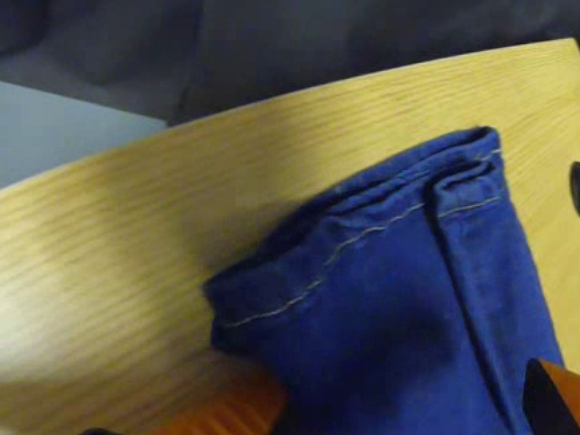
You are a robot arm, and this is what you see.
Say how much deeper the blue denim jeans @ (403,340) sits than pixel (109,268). approx. 1.5 inches
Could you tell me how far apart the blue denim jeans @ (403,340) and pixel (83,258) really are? approx. 5.4 inches
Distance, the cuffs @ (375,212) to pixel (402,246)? approx. 0.9 inches
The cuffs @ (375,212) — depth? approx. 7.4 inches
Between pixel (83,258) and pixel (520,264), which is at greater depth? pixel (520,264)
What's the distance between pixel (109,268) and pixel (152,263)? approx. 0.6 inches
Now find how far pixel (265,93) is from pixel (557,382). approx. 26.1 inches
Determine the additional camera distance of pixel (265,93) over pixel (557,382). approx. 22.8 inches
